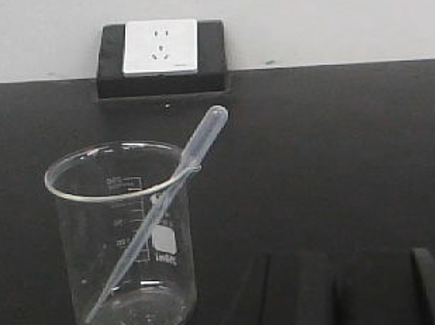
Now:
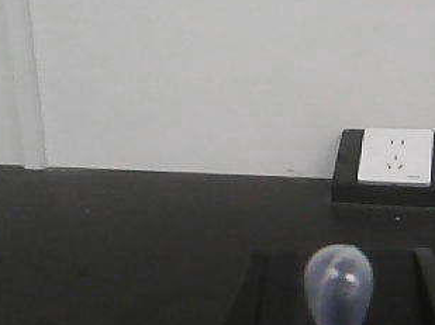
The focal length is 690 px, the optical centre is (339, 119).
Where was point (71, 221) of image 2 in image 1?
out of view
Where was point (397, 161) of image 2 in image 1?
[163, 51]
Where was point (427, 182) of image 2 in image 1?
[194, 69]
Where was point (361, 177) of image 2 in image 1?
[126, 71]
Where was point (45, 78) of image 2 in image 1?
out of view
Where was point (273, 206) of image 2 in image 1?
[35, 108]
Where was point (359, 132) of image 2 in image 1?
[121, 27]
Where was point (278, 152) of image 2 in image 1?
[35, 55]
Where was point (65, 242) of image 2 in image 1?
out of view
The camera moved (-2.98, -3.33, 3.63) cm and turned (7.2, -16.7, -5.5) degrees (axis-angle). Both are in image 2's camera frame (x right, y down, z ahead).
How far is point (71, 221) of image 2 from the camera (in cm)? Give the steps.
Match in image 1: out of view, so can't triangulate
Depth by eye ~ 77.1 cm
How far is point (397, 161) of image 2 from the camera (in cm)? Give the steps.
Match in image 1: (163, 51)
Lens distortion: small
Corrected for the turn = (163, 51) rotated by (-7.2, 16.7, 5.5) degrees = (371, 133)
Disparity in y = 133 - 161 = -28 px
Pixels from centre = 133 - 119 = 14 px
Depth = (focal length * move down - pixels from centre * move ahead) / disparity = (690 * (-3.33) - 14 * 3.63) / (-28) = (-2297.7 - 50.82) / (-28) = -2348.52 / (-28) = 83.9 cm
